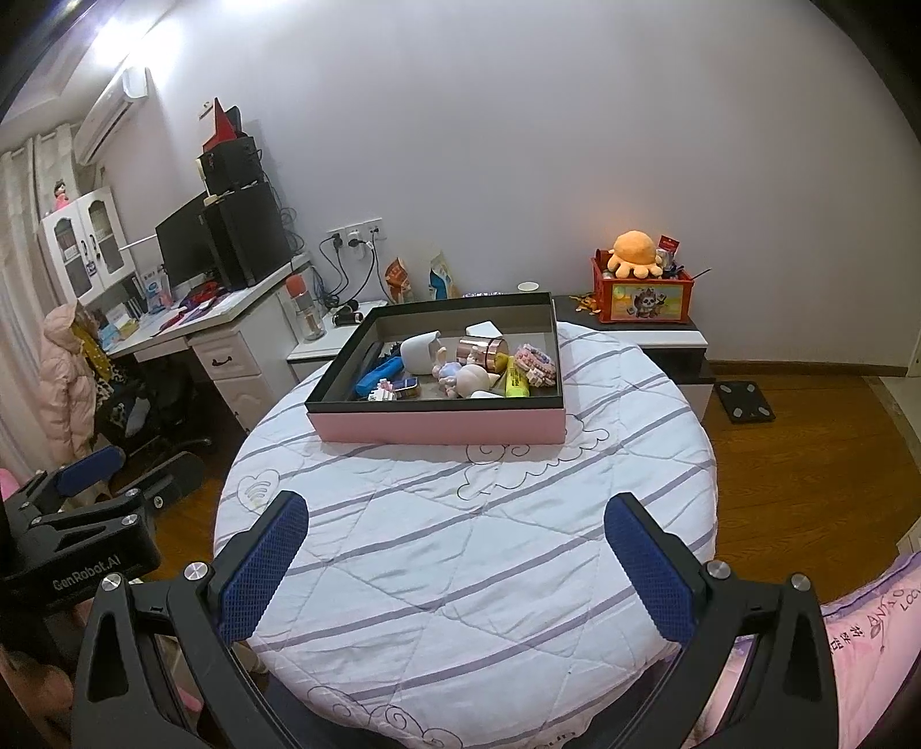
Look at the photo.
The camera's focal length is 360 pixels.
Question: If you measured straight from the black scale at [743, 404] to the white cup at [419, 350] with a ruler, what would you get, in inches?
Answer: approx. 57.4 in

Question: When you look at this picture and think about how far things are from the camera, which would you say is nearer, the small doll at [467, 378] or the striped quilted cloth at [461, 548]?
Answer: the striped quilted cloth

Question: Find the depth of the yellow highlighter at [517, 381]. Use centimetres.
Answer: approx. 40.3 cm

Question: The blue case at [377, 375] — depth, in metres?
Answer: approx. 0.441 m

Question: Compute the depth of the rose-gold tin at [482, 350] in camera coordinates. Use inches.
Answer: approx. 16.4 in

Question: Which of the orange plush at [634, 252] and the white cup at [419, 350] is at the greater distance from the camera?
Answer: the orange plush

